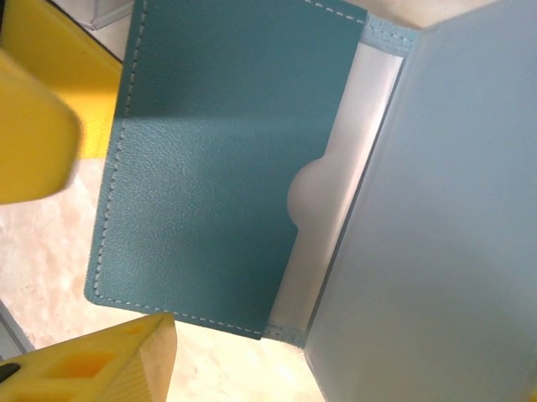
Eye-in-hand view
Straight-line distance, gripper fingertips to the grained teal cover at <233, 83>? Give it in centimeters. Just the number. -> 7.0
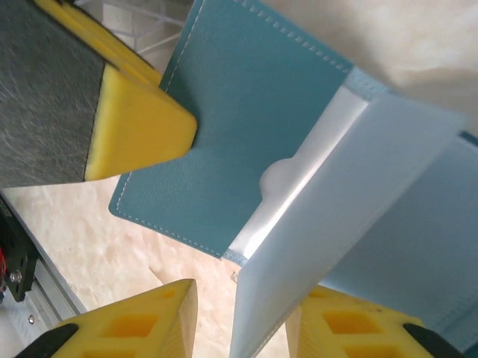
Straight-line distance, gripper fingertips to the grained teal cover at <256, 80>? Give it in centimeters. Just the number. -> 7.3
